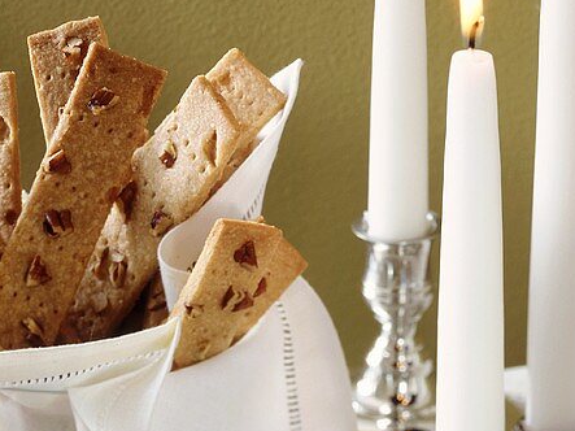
A gripper closing on the pecan shortbread stick at x=70, y=199 needs an opening of about 1.1 inches.
The pecan shortbread stick at x=70, y=199 and the white cloth napkin at x=101, y=404 sit about 3.1 inches from each other.
From the lens, the white cloth napkin at x=101, y=404 is about 38.0 inches away.
In camera coordinates, the pecan shortbread stick at x=70, y=199 has a depth of 38.5 inches.
The lit candle at x=469, y=258 lies at roughly 35.9 inches from the camera.
